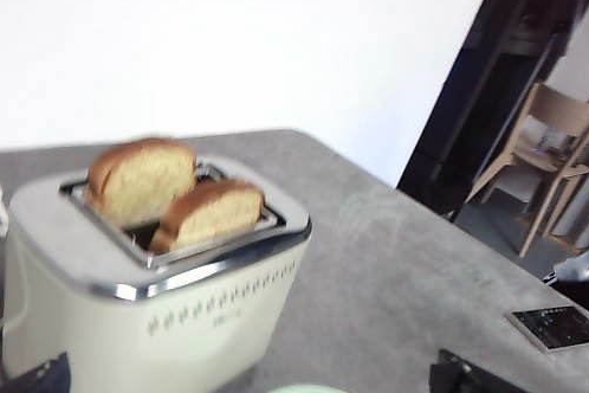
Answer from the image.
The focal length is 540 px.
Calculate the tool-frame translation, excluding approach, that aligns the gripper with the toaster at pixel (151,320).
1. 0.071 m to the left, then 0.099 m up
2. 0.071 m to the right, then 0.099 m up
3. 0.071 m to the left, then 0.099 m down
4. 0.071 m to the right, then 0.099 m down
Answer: 3
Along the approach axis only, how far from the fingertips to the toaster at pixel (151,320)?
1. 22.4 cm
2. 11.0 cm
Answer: 1
